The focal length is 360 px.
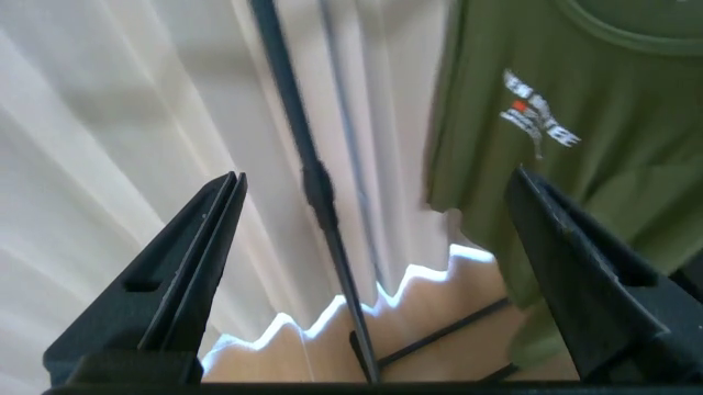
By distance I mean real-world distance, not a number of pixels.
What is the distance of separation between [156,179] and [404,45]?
0.436m

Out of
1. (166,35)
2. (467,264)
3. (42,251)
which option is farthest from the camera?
(467,264)

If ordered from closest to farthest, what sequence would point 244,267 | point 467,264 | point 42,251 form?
point 42,251, point 244,267, point 467,264

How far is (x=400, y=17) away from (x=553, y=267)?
459 millimetres

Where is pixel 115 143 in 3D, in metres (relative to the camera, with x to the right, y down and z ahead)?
(-0.326, -0.077, 0.497)

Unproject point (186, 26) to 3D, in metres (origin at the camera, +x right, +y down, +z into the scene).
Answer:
(-0.195, -0.206, 0.427)

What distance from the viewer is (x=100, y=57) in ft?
1.344

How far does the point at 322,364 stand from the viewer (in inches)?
40.33

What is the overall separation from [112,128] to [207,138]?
0.121 m

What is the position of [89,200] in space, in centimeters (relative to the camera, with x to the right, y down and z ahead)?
(-39.3, 0.4, 53.6)

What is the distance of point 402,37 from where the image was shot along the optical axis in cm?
52.7

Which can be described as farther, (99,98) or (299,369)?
(299,369)

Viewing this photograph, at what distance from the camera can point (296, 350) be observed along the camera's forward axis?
1060 millimetres

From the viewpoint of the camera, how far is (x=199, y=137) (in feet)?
1.714

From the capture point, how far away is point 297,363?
103.7cm

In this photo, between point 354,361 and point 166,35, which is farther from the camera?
point 354,361

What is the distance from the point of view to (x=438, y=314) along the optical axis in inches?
42.07

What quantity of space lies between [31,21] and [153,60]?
11.5 cm

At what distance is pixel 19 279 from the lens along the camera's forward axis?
0.610 meters

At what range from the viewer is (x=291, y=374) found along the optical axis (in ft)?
3.358

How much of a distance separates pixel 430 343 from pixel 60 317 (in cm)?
88.9

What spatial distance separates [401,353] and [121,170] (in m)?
0.843

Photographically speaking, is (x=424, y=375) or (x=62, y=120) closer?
(x=62, y=120)
